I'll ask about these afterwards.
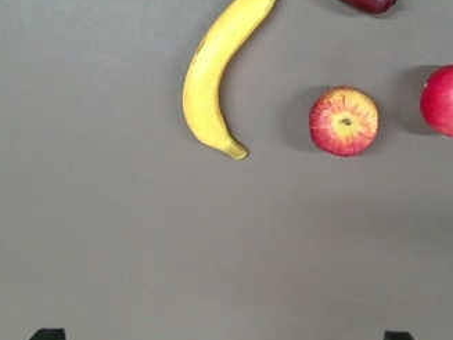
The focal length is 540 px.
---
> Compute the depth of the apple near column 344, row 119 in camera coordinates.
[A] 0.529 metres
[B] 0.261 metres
[A]
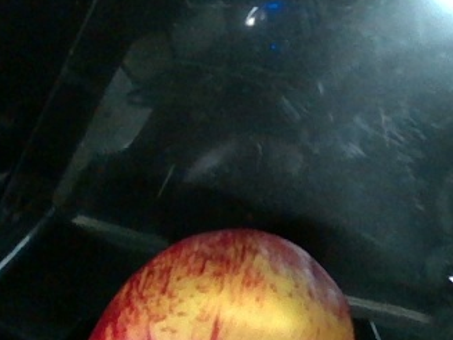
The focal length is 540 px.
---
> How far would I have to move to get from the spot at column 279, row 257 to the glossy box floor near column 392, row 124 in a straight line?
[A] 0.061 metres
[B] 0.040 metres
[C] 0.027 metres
[A]
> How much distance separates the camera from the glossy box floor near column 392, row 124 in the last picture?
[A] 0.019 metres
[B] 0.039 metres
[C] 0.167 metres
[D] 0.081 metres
[C]
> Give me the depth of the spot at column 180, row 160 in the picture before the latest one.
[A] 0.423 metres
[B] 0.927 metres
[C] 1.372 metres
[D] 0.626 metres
[D]
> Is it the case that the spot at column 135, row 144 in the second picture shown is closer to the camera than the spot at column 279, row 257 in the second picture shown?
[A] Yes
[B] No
[B]
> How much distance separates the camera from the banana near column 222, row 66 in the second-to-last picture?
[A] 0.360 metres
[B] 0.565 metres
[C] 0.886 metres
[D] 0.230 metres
[B]
